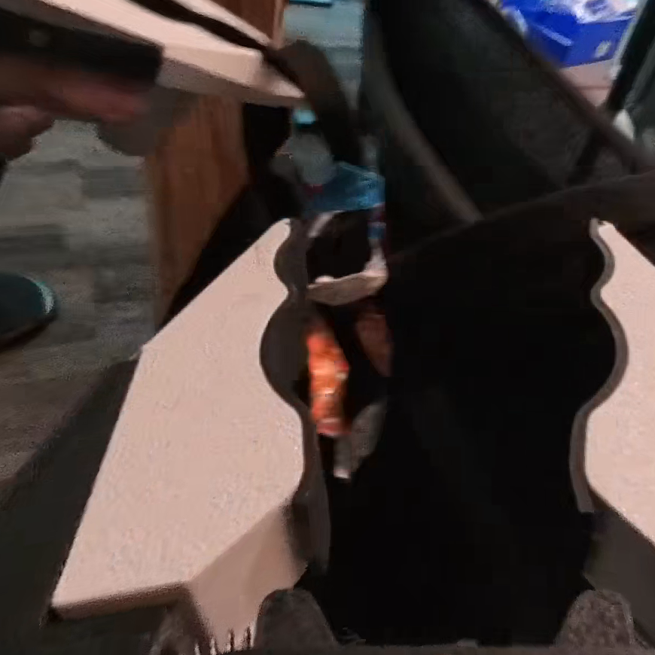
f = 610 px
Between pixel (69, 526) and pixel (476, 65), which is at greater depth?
Pixel (476, 65)
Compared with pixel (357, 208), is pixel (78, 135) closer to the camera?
No
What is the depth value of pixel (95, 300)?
157.2cm
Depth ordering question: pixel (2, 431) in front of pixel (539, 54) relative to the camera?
No
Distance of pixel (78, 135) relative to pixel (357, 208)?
205.4cm
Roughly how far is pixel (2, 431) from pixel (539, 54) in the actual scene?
131.1cm
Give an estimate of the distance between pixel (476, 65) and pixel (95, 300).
141.8cm
